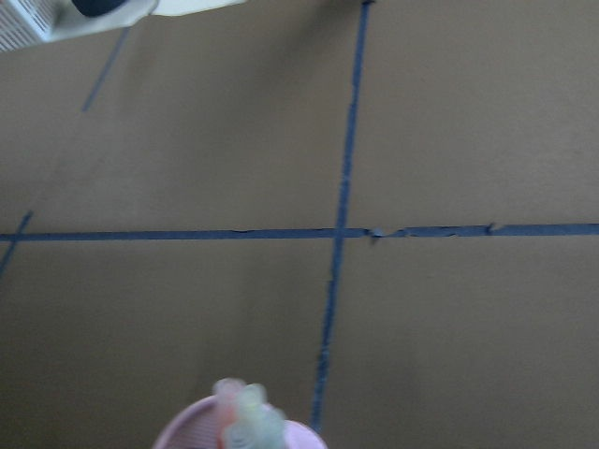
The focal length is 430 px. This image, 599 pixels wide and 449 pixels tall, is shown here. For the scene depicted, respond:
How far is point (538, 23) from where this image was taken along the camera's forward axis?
46.5cm

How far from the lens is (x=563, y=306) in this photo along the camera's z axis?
319 mm

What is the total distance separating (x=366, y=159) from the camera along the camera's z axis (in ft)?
1.439

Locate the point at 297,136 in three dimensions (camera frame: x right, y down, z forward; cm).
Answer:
(-0.4, -9.7, 48.2)

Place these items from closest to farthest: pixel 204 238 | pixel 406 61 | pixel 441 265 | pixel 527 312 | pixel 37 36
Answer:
pixel 527 312 → pixel 441 265 → pixel 204 238 → pixel 406 61 → pixel 37 36

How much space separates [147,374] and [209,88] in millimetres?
363

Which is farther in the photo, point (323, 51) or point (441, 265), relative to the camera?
point (323, 51)

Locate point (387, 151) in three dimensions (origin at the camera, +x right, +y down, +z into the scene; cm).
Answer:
(8.8, -7.3, 43.6)

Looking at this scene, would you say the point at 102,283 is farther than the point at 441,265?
Yes

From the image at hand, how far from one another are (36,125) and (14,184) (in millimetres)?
111

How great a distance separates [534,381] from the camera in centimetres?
30.1

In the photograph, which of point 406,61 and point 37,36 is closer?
point 406,61

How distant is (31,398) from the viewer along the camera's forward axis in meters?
0.409

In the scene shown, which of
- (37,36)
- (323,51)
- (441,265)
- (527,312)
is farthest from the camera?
(37,36)

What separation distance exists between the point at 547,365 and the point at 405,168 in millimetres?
205

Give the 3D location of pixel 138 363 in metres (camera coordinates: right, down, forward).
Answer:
(-0.148, 0.129, 0.396)

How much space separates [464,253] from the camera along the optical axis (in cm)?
36.1

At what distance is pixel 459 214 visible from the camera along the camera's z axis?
0.379 metres

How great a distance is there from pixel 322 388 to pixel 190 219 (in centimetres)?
22.9

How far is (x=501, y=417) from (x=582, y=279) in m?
0.122

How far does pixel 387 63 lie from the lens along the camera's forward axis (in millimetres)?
499

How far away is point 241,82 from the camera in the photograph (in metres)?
0.557

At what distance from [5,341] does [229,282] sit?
0.840 feet
